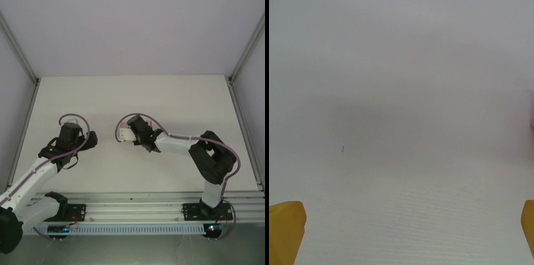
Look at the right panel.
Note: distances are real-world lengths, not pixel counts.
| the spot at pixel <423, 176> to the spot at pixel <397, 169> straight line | 1.1 inches |
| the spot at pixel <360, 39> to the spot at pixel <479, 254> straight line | 10.3 inches |
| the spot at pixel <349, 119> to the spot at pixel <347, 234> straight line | 4.3 inches |
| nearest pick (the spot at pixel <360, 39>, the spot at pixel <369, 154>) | The spot at pixel <369, 154> |
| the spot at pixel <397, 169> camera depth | 8.5 inches |
